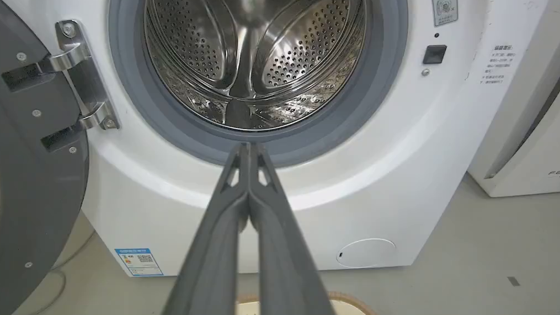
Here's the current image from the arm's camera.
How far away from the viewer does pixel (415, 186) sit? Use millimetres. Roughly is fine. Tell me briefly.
Around 439 millimetres.
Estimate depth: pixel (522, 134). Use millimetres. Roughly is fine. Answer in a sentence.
I'd estimate 656 millimetres.
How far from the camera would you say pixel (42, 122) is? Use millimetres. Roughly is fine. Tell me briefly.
Close to 251 millimetres.
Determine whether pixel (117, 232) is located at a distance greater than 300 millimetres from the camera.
yep
